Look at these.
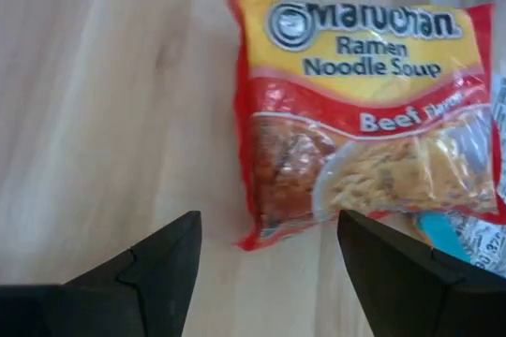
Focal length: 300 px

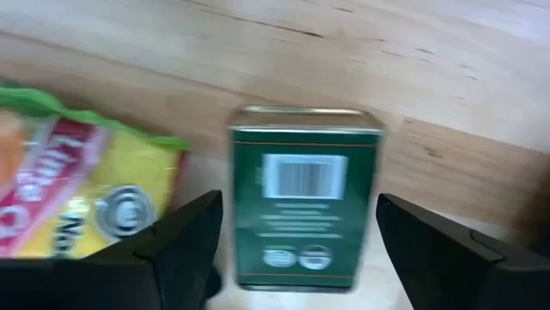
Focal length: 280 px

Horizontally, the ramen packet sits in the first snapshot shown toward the right.
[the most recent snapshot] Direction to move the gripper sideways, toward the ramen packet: left.
